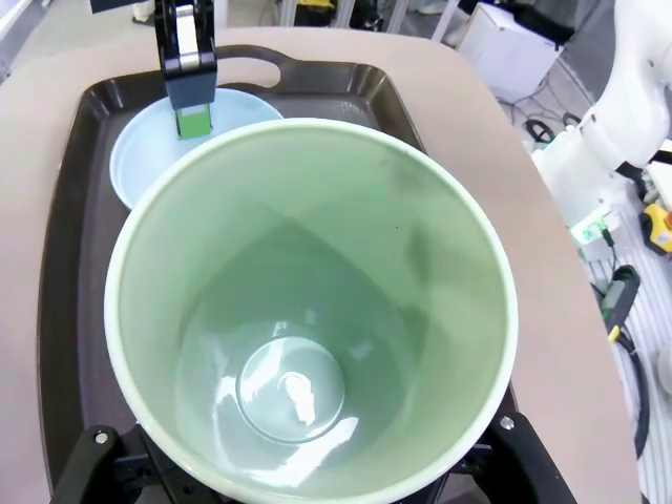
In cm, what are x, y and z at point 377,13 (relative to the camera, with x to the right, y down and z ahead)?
(24.6, -123.4, 162.0)

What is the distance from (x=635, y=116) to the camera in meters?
0.336

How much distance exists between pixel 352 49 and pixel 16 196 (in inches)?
14.97

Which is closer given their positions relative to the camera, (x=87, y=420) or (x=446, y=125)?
(x=87, y=420)

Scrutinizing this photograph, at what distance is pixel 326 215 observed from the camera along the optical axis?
0.125 metres

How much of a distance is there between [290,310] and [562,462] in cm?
25.0

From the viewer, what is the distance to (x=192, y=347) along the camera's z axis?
0.410 ft

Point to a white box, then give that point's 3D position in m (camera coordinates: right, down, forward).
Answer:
(515, 47), at (0.924, -1.052, 1.526)

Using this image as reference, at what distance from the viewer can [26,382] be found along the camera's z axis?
0.611 ft

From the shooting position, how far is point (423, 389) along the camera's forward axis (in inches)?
4.50

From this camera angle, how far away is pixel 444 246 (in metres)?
0.107

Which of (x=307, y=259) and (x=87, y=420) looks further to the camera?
(x=87, y=420)

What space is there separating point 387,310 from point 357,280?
0.016 metres

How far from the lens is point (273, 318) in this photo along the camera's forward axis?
0.539 feet

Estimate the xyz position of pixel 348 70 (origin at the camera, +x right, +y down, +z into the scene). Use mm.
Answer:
(19, -182, 337)

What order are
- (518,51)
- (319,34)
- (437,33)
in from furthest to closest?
(437,33)
(518,51)
(319,34)

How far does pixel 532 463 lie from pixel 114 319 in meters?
0.105

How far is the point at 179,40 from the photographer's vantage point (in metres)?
0.157
